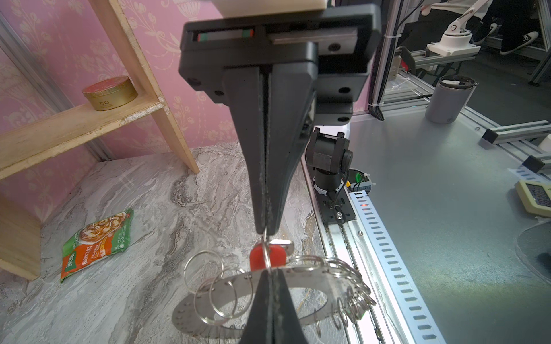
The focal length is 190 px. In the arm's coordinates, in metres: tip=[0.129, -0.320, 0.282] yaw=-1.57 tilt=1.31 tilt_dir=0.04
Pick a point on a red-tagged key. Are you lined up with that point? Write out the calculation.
Red-tagged key: pixel (277, 256)
Where the gripper would land, going straight down: below the image
Error right in the image: about 0.002 m
Error up in the image: about 0.013 m
Image right, in the arm's axes = (cos(yaw), sin(yaw)) = (cos(-1.57), sin(-1.57)) = (0.001, -1.000)
Image up, in the arm's axes = (-sin(yaw), cos(yaw)) = (1.000, 0.001)
Move = error right * image right + error up * image up = 0.002 * (0.001, -1.000) + 0.013 * (1.000, 0.001) = (0.013, -0.002) m
Goal = tip + move = (0.129, -0.320) + (0.013, -0.002) = (0.142, -0.322) m
Distance to move = sqrt(0.013^2 + (-0.002)^2) = 0.013 m
Lined up (within 0.02 m)? 0.013 < 0.02, so yes
